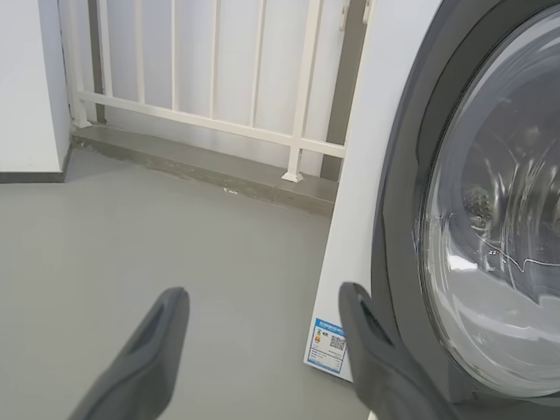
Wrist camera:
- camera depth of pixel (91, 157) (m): 1.61
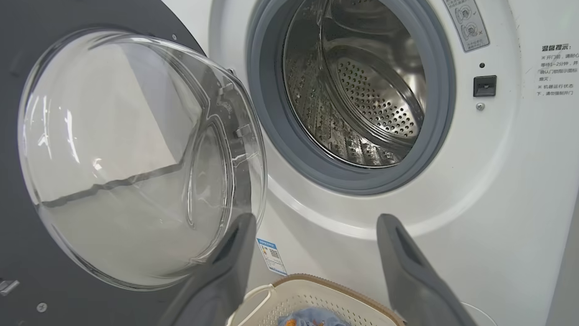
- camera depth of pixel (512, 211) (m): 0.32
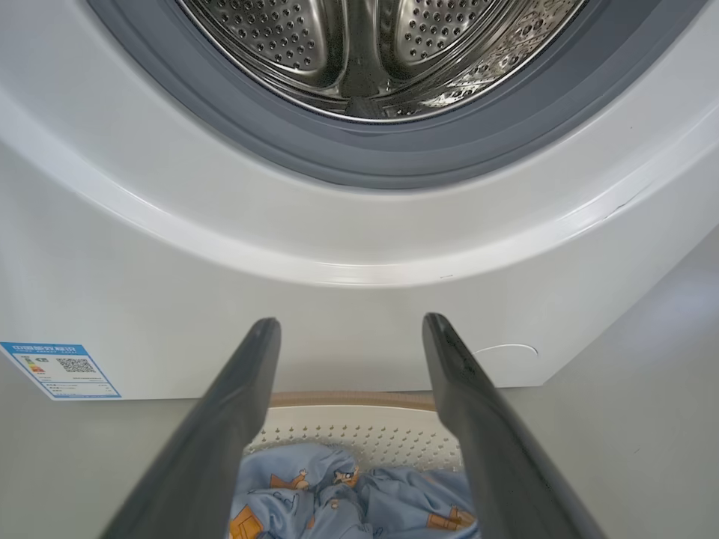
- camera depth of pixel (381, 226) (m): 0.26
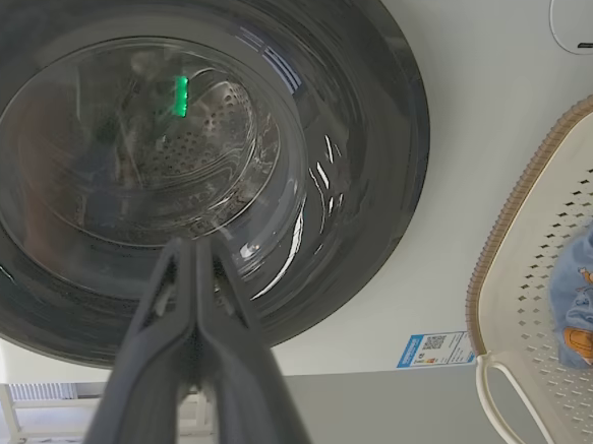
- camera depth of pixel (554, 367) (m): 0.50
